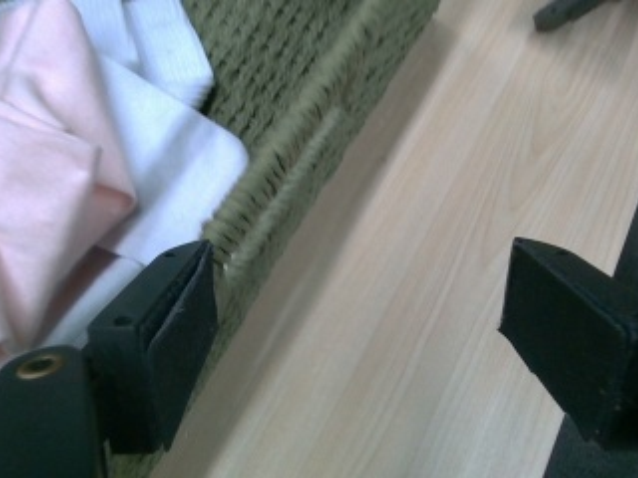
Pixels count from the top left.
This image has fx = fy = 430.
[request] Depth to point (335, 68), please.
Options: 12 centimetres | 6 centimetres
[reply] 12 centimetres
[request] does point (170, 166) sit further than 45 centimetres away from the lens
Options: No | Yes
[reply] No
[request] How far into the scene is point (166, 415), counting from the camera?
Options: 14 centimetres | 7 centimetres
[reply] 7 centimetres
